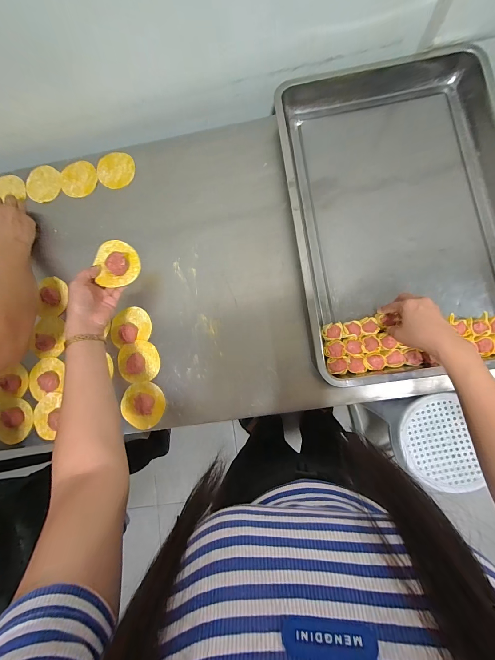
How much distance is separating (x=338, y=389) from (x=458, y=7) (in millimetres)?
672

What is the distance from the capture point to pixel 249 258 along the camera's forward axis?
1.757 feet

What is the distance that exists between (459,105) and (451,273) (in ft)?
1.11

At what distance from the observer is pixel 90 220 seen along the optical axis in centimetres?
58.2

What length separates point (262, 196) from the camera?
55.3 centimetres

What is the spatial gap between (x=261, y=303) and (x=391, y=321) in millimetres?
229

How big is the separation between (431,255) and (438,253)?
0.69 inches

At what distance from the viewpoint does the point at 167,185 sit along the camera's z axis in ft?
1.92

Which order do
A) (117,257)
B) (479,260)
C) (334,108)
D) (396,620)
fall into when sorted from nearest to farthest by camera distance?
1. (396,620)
2. (117,257)
3. (479,260)
4. (334,108)

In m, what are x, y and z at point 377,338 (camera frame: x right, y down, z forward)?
(0.224, 0.014, 0.477)

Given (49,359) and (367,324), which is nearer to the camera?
(367,324)

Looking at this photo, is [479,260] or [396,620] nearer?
[396,620]

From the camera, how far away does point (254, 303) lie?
1.739 ft

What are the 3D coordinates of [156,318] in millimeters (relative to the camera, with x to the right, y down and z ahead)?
(-182, -23, 552)

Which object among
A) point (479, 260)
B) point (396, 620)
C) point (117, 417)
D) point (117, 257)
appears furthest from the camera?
point (479, 260)

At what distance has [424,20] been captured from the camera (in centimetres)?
50.6

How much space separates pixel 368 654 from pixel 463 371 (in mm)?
302

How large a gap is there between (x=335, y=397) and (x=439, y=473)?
0.50 metres

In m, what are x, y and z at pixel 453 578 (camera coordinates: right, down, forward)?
(0.115, 0.139, 0.155)

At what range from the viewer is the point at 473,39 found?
50.3 cm

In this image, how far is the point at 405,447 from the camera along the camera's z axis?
2.578 feet

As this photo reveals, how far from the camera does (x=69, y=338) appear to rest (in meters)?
0.39
